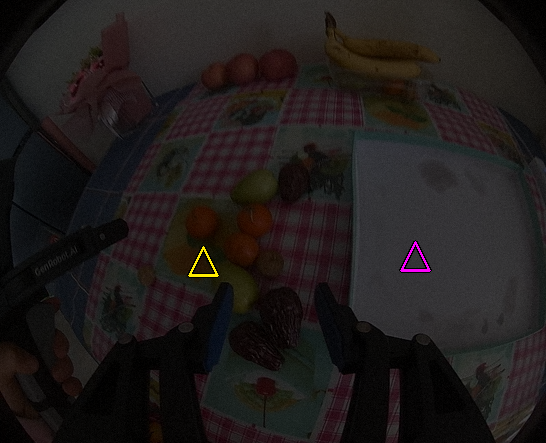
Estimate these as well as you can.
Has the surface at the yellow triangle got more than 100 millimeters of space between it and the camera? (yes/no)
yes

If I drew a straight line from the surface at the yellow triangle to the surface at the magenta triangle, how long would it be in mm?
Somewhere around 227 millimeters.

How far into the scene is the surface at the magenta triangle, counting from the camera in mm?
169 millimeters from the camera.

